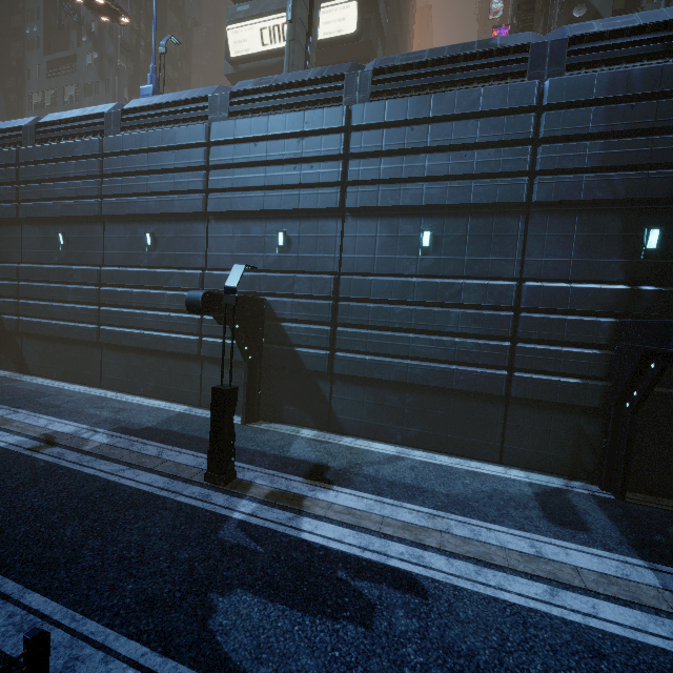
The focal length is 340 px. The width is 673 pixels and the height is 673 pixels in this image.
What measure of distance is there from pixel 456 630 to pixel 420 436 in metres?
6.93

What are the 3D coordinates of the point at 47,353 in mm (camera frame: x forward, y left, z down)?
(17766, 15240, 916)

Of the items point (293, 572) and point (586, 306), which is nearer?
point (293, 572)

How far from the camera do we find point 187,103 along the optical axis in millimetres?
14703

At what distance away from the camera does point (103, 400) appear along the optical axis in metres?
14.9

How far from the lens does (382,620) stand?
5086 mm

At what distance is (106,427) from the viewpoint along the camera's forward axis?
38.7 ft

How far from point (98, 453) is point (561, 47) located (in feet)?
59.9

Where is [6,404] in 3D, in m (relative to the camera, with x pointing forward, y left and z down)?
(13.42, 13.15, 2.71)

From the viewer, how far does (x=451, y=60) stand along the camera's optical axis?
443 inches

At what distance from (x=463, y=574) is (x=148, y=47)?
5521 centimetres

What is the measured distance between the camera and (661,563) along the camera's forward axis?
6824mm

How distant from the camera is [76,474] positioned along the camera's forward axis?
857cm

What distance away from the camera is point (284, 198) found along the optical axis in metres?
12.8

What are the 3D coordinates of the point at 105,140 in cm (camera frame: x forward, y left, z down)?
(1552, 1065, -905)

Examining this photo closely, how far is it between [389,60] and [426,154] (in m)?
4.12

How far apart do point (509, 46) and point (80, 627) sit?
17.0m

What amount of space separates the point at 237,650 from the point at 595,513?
8.83 meters

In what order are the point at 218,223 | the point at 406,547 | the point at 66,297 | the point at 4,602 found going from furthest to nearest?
the point at 66,297 → the point at 218,223 → the point at 406,547 → the point at 4,602

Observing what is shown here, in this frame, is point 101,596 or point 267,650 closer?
point 267,650

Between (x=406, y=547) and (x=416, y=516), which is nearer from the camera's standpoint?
(x=406, y=547)

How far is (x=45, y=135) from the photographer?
17.4m

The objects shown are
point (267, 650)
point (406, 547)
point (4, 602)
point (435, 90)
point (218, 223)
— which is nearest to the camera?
point (267, 650)
